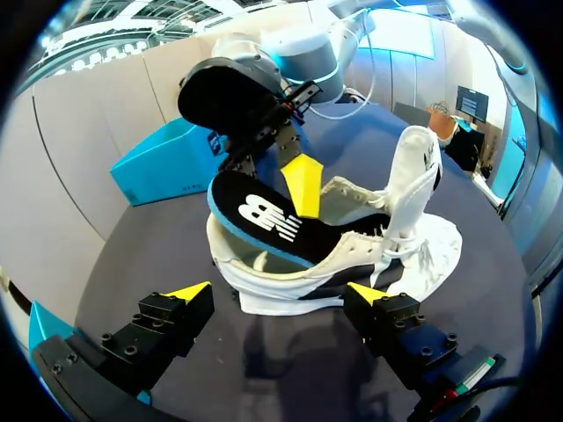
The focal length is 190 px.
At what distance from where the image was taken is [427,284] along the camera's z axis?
135 mm

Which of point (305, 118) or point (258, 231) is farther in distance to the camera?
point (305, 118)

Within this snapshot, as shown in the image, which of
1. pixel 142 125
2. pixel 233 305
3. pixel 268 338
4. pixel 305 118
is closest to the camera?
pixel 268 338

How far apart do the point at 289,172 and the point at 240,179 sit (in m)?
0.035

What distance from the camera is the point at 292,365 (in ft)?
0.471

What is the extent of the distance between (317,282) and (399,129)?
630mm

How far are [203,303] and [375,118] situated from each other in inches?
30.77

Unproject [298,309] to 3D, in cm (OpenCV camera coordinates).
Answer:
(1.9, 9.8, 17.5)

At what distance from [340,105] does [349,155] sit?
1.739 ft

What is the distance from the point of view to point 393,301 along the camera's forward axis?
0.213 ft

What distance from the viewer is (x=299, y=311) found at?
0.581 ft

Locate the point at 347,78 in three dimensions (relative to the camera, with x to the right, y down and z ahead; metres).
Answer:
(0.708, -1.429, 1.462)

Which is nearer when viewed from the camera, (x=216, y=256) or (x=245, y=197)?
(x=245, y=197)

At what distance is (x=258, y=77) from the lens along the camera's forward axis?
140 mm

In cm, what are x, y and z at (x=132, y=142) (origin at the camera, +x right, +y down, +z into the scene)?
(-157.1, -77.2, 140.2)

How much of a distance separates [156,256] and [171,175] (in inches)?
7.26

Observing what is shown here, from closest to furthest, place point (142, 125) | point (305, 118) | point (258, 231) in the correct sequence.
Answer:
1. point (258, 231)
2. point (305, 118)
3. point (142, 125)

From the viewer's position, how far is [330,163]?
38.5 cm

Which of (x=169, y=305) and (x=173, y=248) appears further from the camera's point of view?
(x=173, y=248)

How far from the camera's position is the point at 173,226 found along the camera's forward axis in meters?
0.331

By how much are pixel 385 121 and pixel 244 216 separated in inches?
27.78

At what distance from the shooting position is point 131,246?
312 mm

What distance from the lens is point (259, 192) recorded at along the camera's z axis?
0.133 metres
